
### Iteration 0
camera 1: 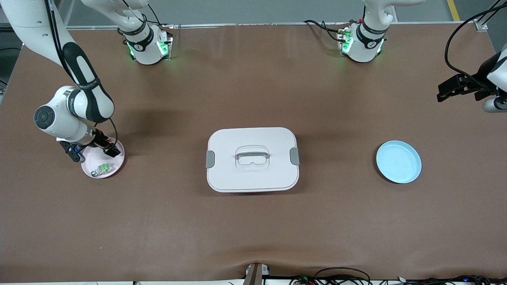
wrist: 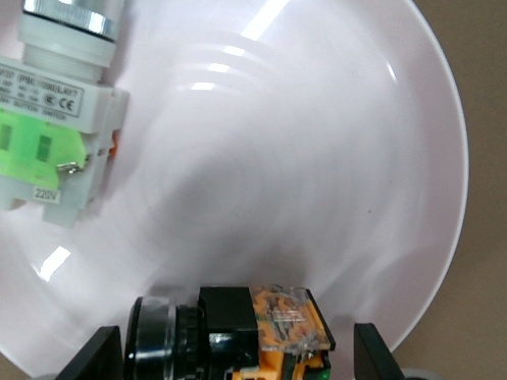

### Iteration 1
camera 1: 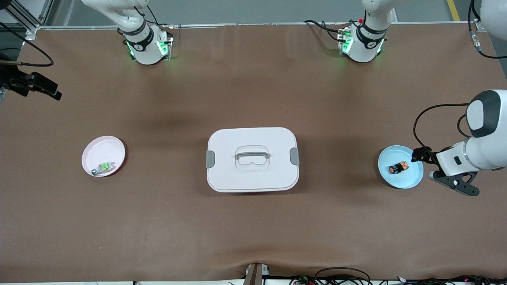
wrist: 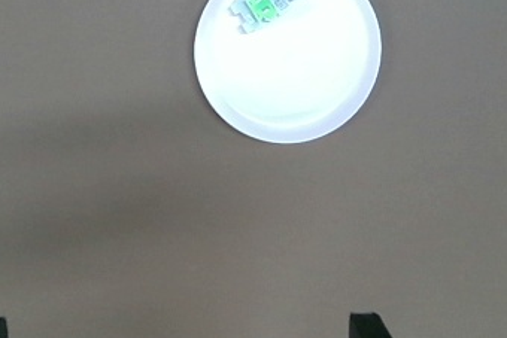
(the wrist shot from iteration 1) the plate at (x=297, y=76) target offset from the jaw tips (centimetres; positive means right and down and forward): [10, -5, 44]
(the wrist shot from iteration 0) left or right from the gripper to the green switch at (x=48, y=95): left
